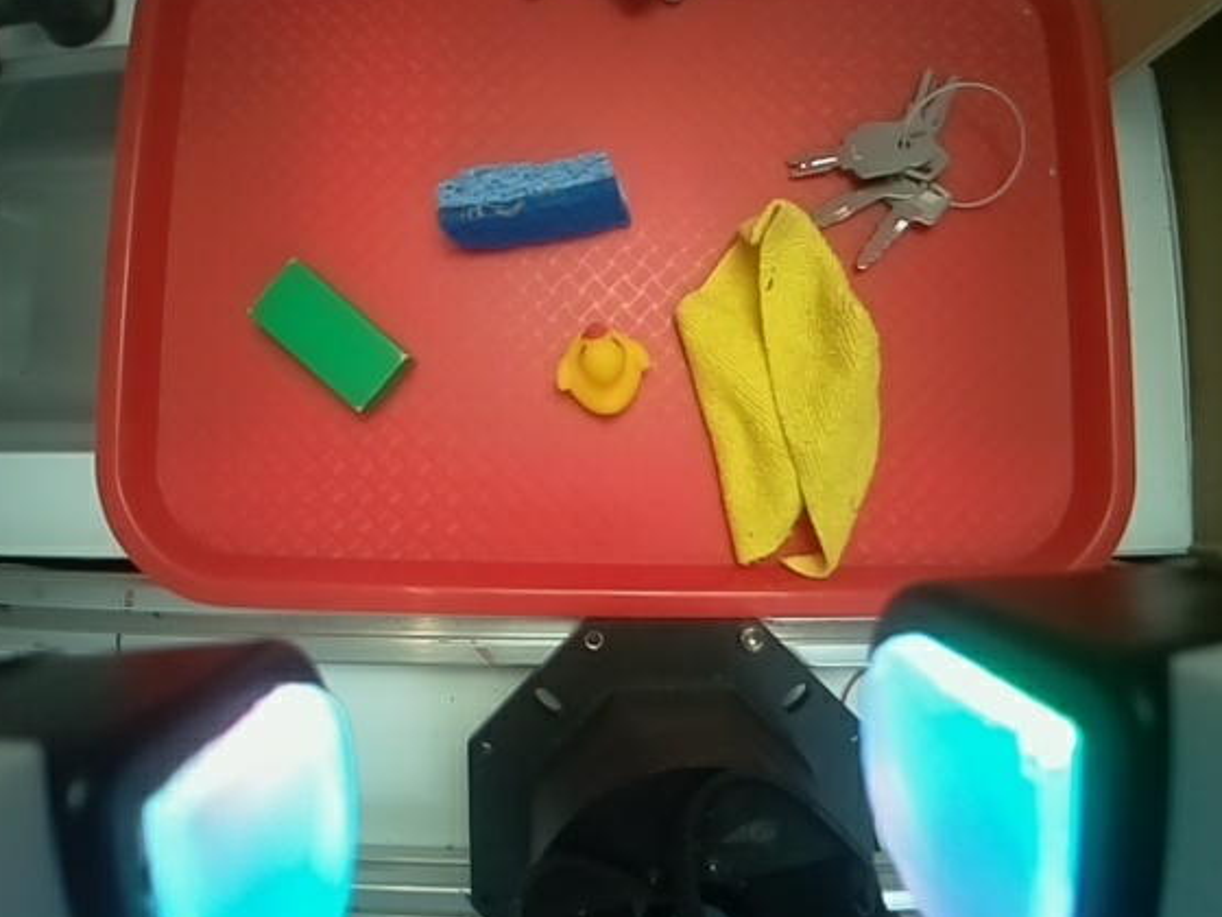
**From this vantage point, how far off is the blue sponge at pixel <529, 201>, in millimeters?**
270 mm from the camera.

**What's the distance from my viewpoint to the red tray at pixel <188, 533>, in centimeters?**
Estimated at 28.8 cm.

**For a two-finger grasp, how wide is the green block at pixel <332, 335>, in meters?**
About 0.031 m, judging by the image.

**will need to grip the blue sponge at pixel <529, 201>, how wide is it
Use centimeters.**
3.2 cm

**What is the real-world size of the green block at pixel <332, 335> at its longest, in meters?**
That's around 0.062 m.

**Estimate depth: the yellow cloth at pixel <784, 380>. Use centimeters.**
Maybe 26.8 cm.

